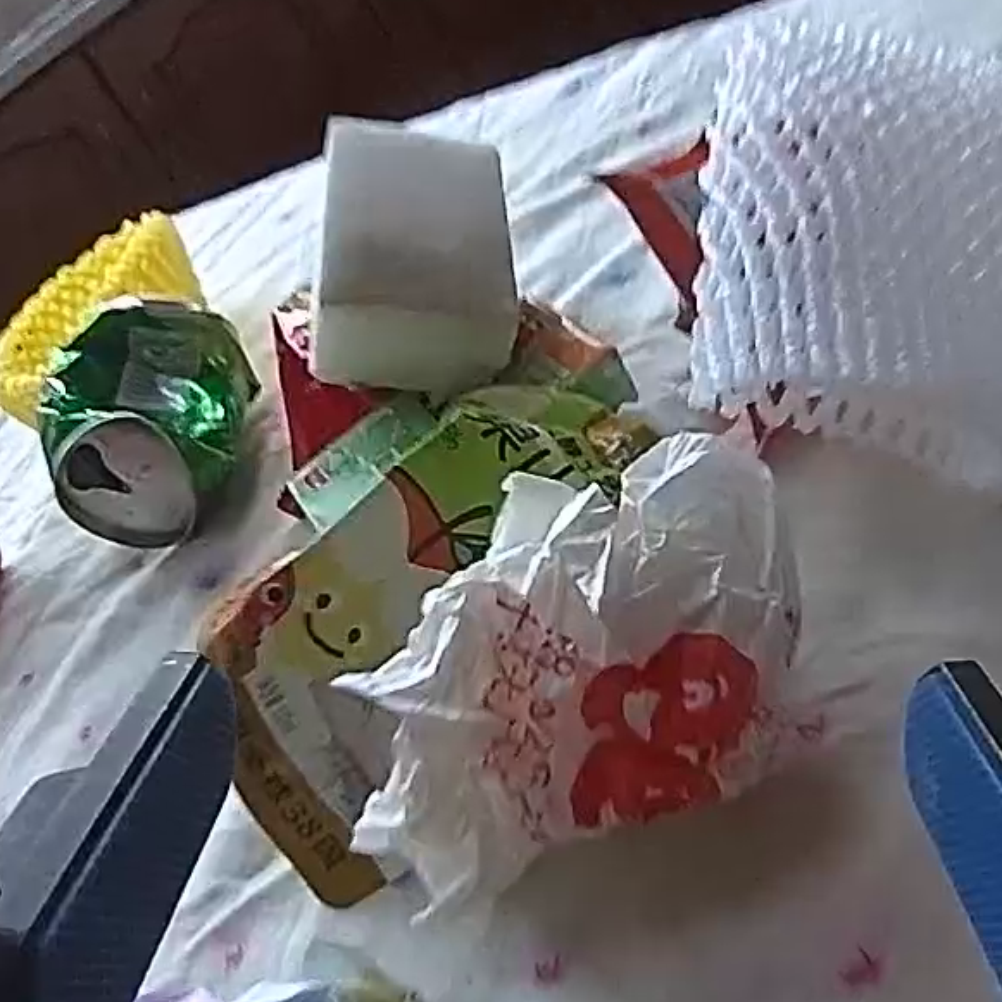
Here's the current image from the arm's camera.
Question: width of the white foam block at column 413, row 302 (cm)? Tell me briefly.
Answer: 4.7 cm, roughly.

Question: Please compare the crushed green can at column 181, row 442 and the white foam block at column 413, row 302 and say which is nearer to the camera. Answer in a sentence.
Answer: The nearer one is the white foam block.

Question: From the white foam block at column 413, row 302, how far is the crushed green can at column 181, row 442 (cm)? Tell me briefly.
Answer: About 12.2 cm.

